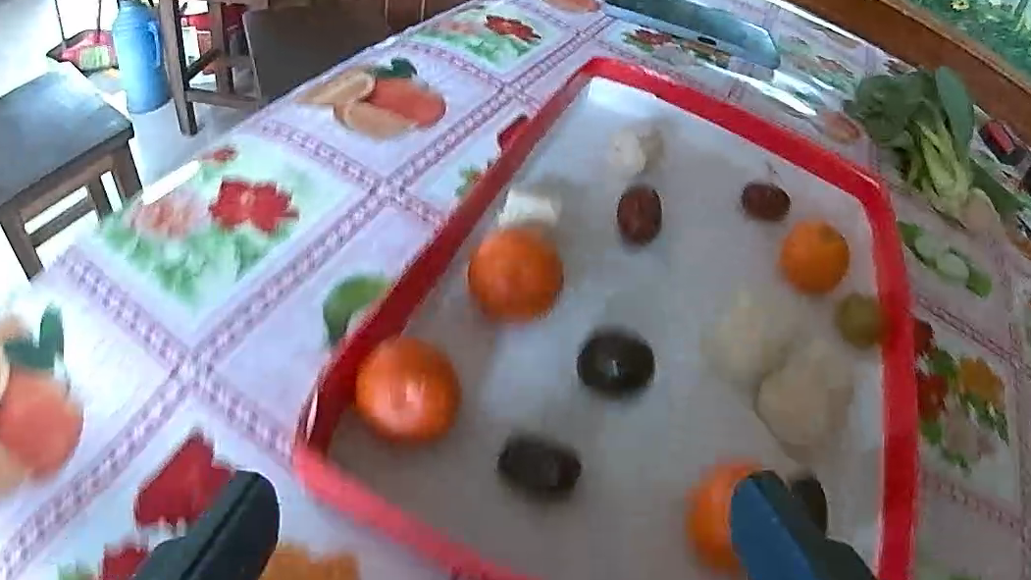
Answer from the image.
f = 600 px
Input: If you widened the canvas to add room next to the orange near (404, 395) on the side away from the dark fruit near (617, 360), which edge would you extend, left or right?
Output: left
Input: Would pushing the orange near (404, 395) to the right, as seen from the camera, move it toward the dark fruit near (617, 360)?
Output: yes
